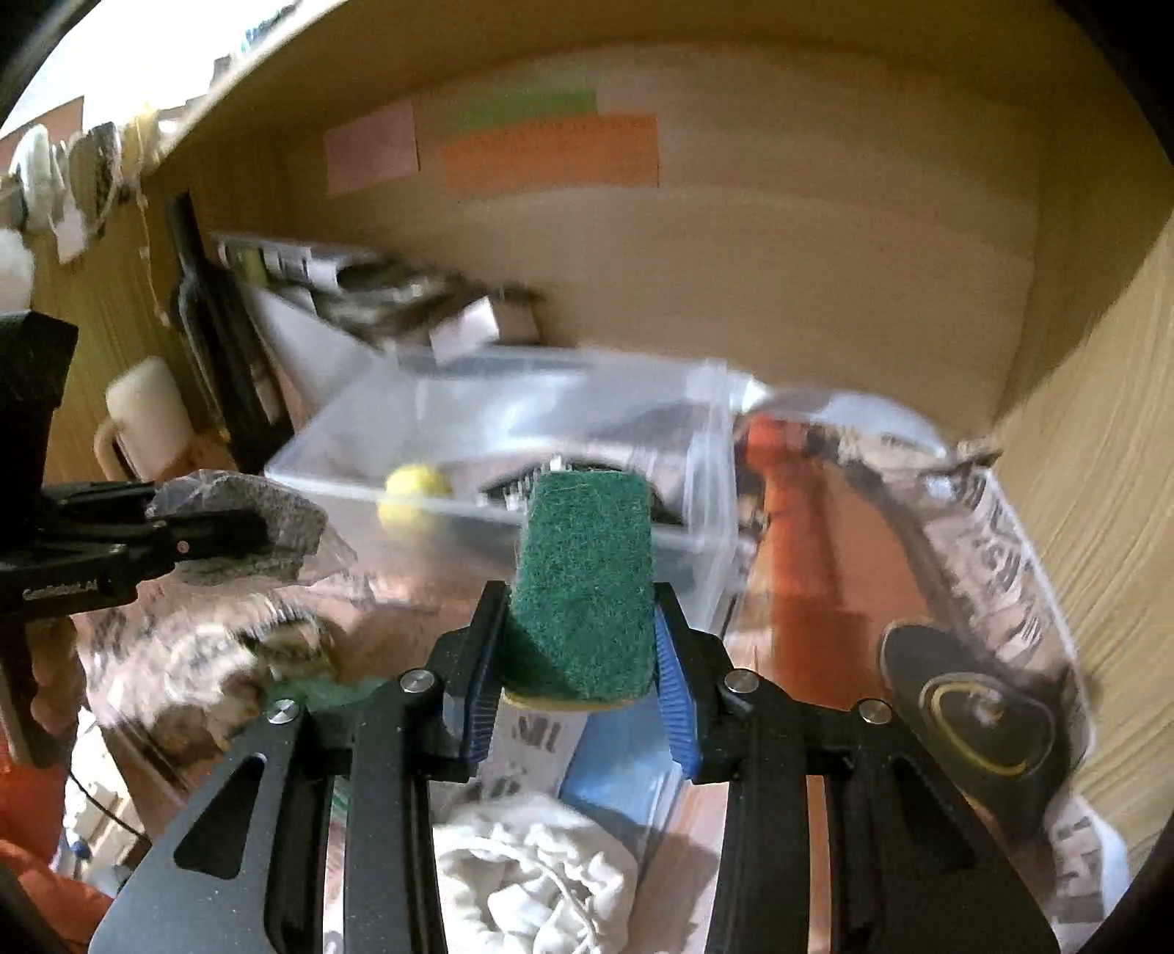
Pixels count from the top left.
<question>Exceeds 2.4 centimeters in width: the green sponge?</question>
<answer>Yes.</answer>
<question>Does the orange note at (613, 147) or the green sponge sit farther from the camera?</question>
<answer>orange note</answer>
